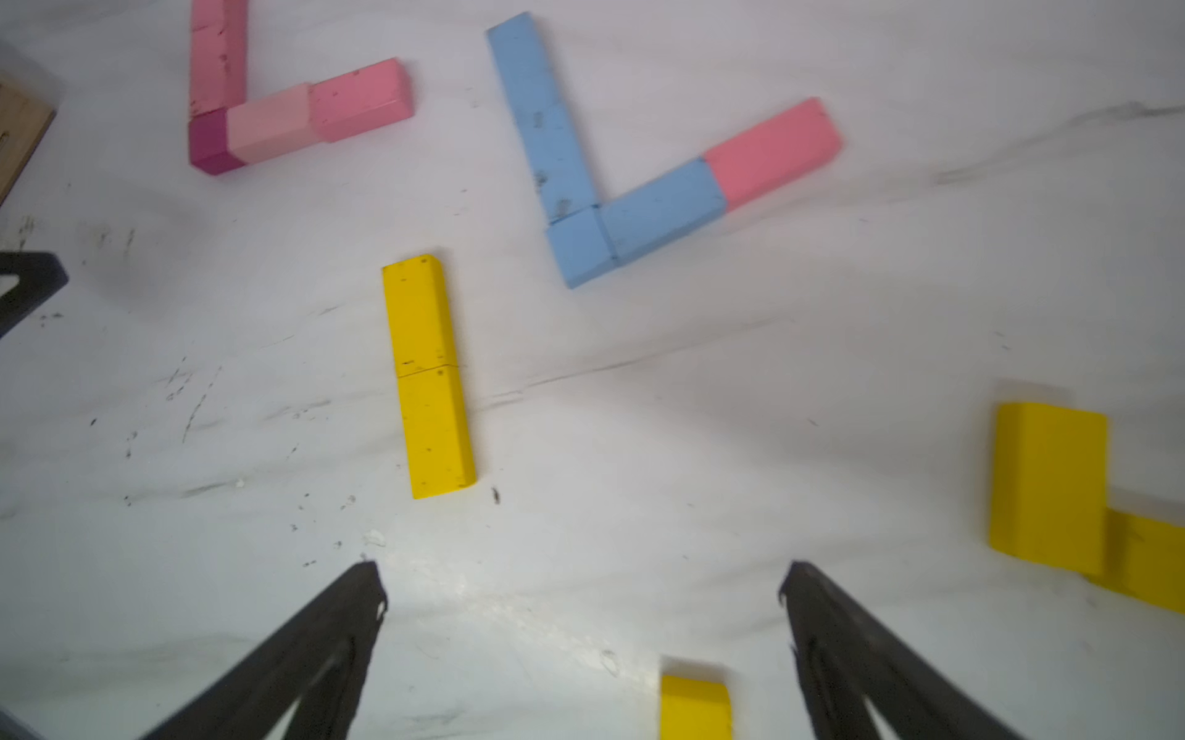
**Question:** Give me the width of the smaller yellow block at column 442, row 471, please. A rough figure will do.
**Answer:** Approx. 33 millimeters

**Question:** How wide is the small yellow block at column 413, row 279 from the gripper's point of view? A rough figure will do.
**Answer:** Approx. 33 millimeters

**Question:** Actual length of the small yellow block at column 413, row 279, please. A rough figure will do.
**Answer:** Approx. 58 millimeters

